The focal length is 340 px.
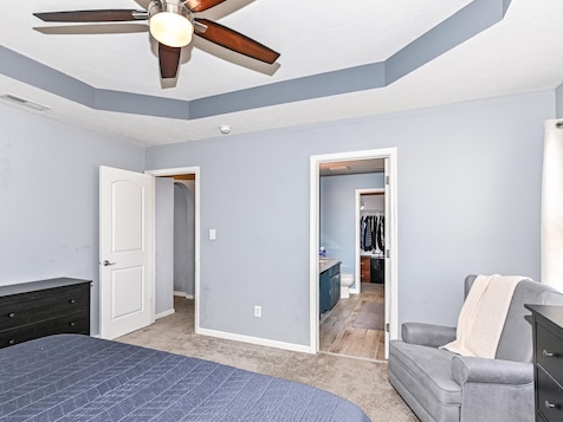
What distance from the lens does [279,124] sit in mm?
3619

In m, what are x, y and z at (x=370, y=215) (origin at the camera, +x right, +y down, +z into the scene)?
(2.16, 0.13, 8.39)

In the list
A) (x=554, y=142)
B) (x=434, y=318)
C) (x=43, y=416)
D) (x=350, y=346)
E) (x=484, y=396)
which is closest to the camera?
(x=43, y=416)

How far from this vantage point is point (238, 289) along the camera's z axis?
3887 mm

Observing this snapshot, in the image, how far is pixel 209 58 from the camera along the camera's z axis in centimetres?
257

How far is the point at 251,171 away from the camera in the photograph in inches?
152

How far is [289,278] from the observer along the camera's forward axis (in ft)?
12.0

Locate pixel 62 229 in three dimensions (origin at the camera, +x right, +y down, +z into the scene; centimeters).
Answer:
(-231, 20, 339)

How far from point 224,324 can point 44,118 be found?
2911mm

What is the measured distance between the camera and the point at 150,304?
14.2ft

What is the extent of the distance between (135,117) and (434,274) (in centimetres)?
323

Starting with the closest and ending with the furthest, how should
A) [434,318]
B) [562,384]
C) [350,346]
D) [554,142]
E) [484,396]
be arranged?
[562,384], [484,396], [554,142], [434,318], [350,346]

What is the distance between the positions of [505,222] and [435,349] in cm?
126

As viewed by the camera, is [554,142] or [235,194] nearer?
[554,142]

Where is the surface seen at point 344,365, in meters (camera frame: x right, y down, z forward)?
(0.59, 1.47, 3.18)

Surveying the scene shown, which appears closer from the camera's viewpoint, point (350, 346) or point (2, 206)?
point (2, 206)

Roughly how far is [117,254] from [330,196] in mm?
4315

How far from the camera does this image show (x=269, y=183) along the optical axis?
3790mm

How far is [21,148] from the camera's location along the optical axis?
304cm

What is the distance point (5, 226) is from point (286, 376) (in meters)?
2.87

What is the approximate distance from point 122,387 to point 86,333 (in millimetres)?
2225

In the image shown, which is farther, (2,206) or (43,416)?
(2,206)

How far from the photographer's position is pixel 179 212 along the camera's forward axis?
6.49 meters
